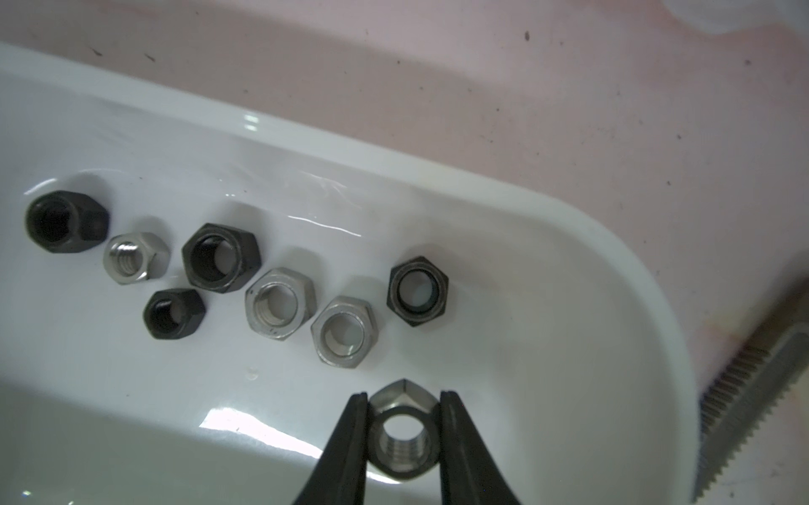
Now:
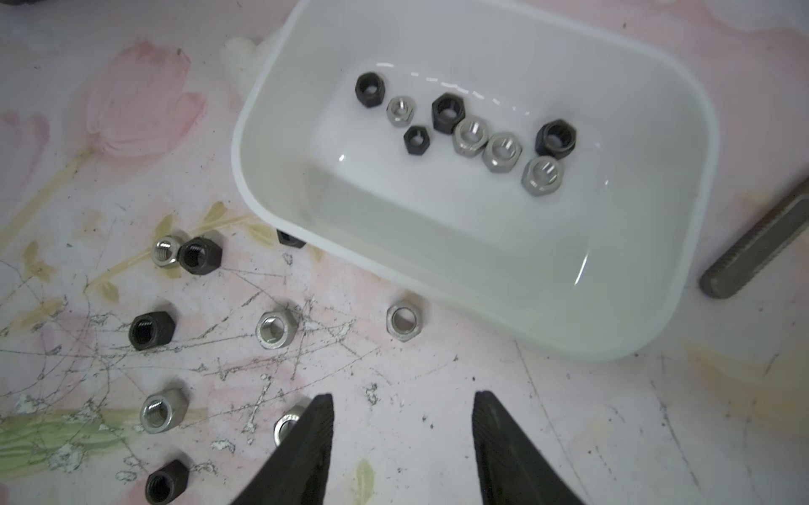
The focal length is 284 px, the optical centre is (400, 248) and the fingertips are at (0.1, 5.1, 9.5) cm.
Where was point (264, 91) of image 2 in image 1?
out of view
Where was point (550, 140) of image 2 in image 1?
[408, 289]
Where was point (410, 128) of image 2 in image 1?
[156, 293]
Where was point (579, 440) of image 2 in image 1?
out of view
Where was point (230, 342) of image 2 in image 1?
out of view
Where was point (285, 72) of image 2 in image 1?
out of view
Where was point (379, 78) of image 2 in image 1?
[76, 201]
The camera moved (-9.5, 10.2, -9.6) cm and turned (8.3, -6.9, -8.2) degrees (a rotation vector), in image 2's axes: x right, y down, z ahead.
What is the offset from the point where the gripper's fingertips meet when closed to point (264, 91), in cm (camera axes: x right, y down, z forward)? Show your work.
In image 1: out of view, so can't triangulate
Depth by eye: about 17.5 cm
Right of the camera: about -8.4 cm
Down from the camera: about -9.1 cm
Offset = (right, down, depth) - fingertips = (-8.4, -9.1, 17.5) - (0.1, 5.1, 9.5) = (-8.5, -14.2, 8.0) cm
Would the fingertips close on that exact spot? no
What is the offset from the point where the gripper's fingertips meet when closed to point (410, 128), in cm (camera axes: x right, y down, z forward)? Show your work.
In image 1: (156, 293)
Lens distortion: small
With the camera's turn undone = (156, 293) rotated by (-8.3, 6.9, 8.2) degrees = (199, 299)
Shift in x = 199 - 410 = -211 px
Pixels from centre = 199 - 400 = -201 px
Depth = (focal length * move right - pixels from centre * move ahead) / shift = (284 * (-9.5) - (-201) * (-9.6)) / (-211) = (-2698 - 1929.6) / (-211) = -4627.6 / (-211) = 21.9 cm
Right of the camera: about 0.8 cm
Down from the camera: about -8.7 cm
Offset = (right, down, depth) - fingertips = (0.8, -8.7, 21.9) - (0.1, 5.1, 9.5) = (0.7, -13.8, 12.4) cm
Would the fingertips close on that exact spot? no
